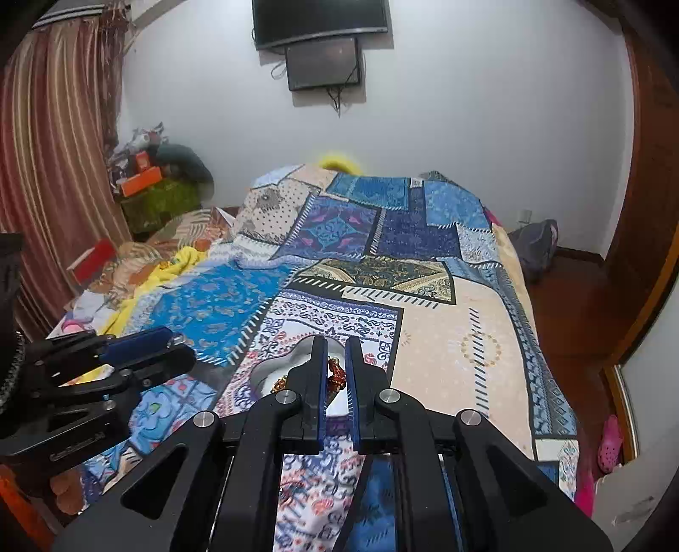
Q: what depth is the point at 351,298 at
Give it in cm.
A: 36.1 cm
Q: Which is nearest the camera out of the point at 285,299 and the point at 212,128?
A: the point at 285,299
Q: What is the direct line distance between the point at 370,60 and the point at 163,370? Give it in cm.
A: 154.4 cm
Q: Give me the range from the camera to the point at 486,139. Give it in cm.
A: 112.3 cm
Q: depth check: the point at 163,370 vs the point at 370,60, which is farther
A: the point at 370,60
